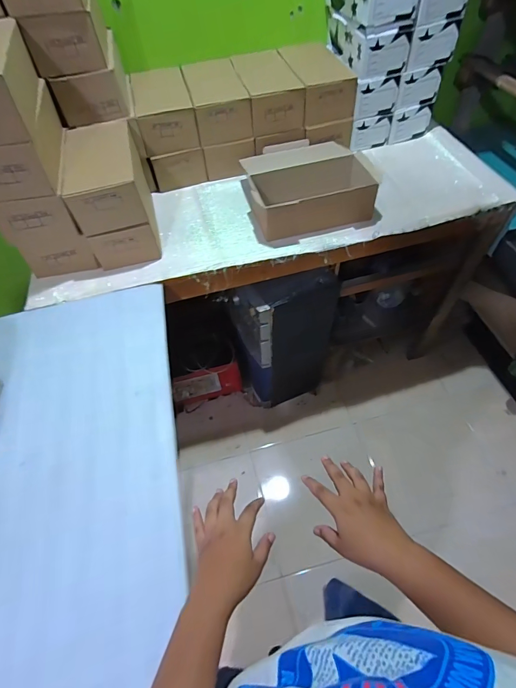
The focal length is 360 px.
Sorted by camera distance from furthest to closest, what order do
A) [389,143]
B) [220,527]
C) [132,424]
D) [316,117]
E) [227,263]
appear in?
[389,143], [316,117], [227,263], [132,424], [220,527]

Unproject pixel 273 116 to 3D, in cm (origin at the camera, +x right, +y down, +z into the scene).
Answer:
(4.1, -59.0, 94.0)

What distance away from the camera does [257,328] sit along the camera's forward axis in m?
1.006

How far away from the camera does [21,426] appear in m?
0.624

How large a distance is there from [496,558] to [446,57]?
151.0 centimetres

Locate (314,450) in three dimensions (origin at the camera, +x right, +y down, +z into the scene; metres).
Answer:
(0.212, 0.400, 1.357)

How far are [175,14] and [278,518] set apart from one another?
153.4 centimetres

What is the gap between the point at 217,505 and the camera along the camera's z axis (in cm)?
46.3

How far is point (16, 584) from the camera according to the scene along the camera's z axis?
1.624 ft

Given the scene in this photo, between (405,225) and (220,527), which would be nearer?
(220,527)

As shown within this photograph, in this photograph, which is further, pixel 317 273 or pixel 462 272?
pixel 462 272

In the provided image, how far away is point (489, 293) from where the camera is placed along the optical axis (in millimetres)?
1235

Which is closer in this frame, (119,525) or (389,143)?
(119,525)

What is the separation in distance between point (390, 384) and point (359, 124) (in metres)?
0.997

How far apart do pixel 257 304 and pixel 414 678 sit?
81.1cm

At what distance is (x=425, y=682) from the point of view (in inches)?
7.95

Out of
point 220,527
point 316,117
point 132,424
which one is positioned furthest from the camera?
point 316,117

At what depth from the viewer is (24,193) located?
676mm

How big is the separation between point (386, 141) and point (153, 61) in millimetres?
707

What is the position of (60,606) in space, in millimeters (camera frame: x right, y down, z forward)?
(-265, 352, 486)

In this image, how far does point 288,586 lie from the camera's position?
107.4 cm

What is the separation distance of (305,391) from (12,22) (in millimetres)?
1229

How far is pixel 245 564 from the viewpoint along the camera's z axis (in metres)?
0.404
